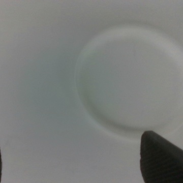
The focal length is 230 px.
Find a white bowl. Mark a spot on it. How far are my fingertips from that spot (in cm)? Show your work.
Where the fingertips would meet: pixel (72, 151), depth ≈ 11.9 cm
White bowl: pixel (136, 84), depth ≈ 36.3 cm
Forward = object depth − fingertip depth = 36.3 − 11.9 = 24.4 cm
Right of the fingertips ≈ 10.9 cm
Down from the fingertips ≈ -4.3 cm
Distance = √(forward² + right² + down²) = √(24.4² + 10.9² + (-4.3)²) = 27.1 cm
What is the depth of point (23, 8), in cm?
39.6
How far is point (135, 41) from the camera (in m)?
0.39
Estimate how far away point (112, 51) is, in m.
0.38
